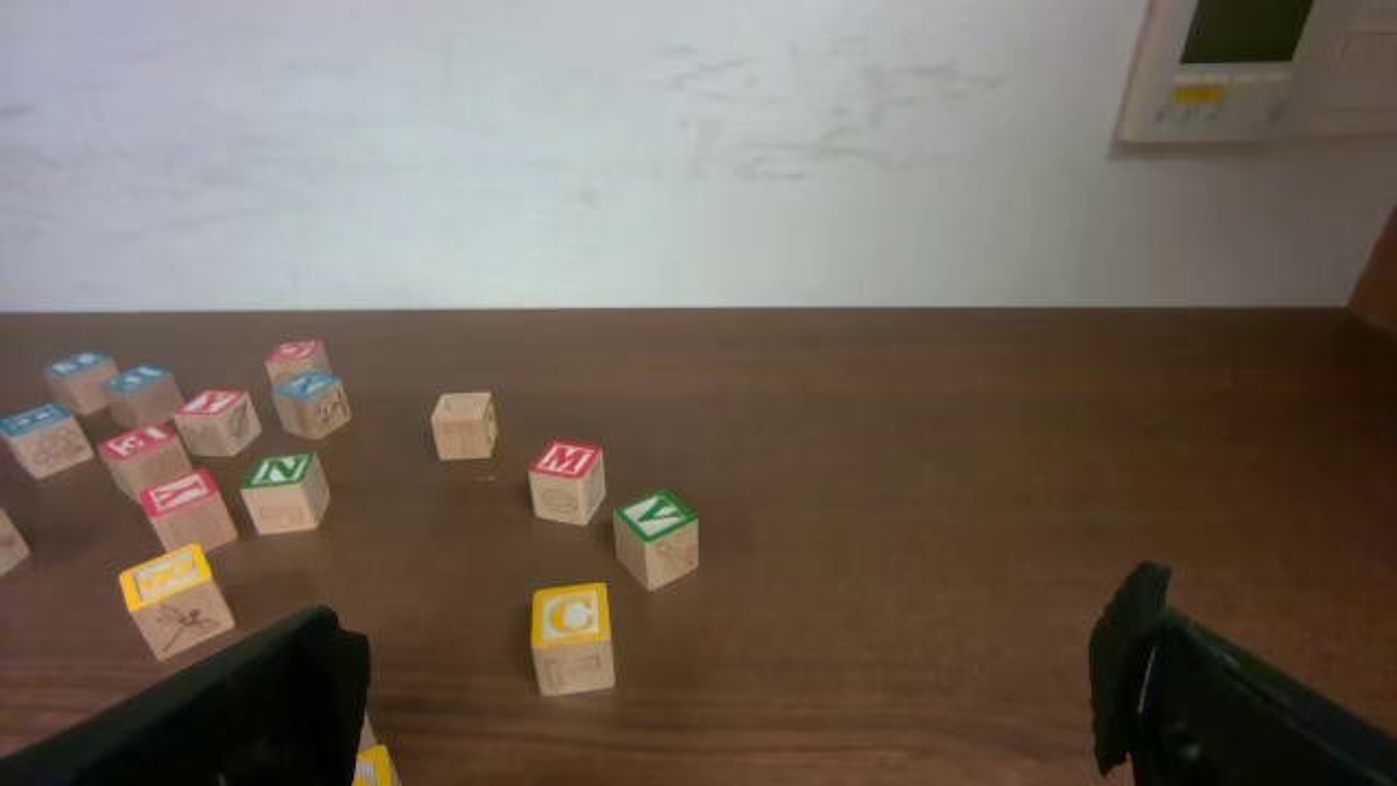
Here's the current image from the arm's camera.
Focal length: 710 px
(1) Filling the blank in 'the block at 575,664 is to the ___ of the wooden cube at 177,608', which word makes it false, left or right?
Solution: Left.
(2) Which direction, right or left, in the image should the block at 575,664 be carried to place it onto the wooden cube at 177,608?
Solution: Left.
